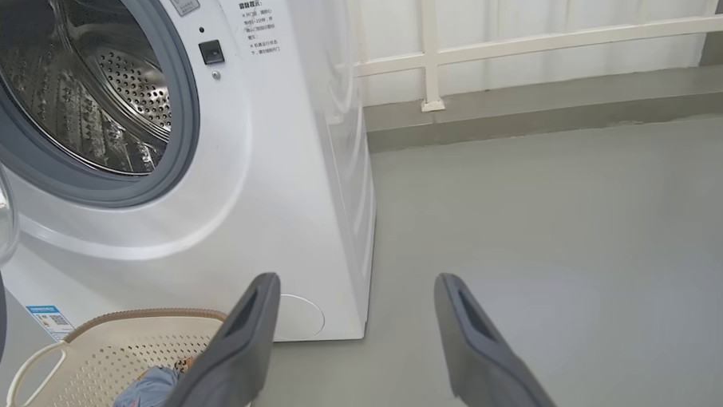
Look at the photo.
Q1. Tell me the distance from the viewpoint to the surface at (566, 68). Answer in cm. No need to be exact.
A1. About 117 cm from the camera.

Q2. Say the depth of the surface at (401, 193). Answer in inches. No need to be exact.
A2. About 38 in.

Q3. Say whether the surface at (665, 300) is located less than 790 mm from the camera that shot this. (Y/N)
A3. Y

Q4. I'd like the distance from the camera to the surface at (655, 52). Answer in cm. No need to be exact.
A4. Maybe 112 cm.

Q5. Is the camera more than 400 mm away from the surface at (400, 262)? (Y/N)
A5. Y

